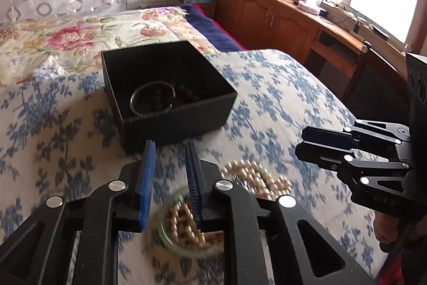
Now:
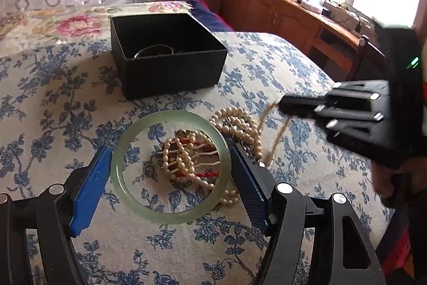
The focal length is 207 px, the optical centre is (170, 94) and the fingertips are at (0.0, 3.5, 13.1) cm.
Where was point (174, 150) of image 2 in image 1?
[182, 218]
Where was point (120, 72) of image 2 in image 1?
[117, 121]
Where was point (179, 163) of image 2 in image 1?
[188, 232]
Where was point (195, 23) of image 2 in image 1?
[196, 54]
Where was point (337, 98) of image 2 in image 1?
[357, 135]
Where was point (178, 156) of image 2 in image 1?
[187, 224]
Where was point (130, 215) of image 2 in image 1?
[142, 283]
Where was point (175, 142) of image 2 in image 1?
[183, 209]
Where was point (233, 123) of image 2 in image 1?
[245, 179]
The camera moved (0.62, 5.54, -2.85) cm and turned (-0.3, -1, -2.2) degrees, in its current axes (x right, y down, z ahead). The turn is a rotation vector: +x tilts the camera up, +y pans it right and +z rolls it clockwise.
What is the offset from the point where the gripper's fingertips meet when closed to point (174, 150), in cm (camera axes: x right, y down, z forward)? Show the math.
In image 1: (182, 218)
Lens distortion: too large to triangulate
Estimated depth ≈ 18.6 cm
Right of the camera ≈ 0.3 cm
Down from the camera ≈ 5.2 cm
Offset = (right, down, depth) − fingertips = (0.3, 5.2, 18.6) − (0.0, 3.5, 13.1) = (0.3, 1.7, 5.5) cm
Is that point where the fingertips would close? no
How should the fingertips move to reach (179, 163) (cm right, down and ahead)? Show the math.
In image 1: (188, 232)
Lens distortion: too large to triangulate
Estimated depth ≈ 17.1 cm
Right of the camera ≈ 0.7 cm
Down from the camera ≈ 5.9 cm
Offset = (right, down, depth) − fingertips = (0.7, 5.9, 17.1) − (0.0, 3.5, 13.1) = (0.7, 2.4, 4.0) cm
Is that point where the fingertips would close? no
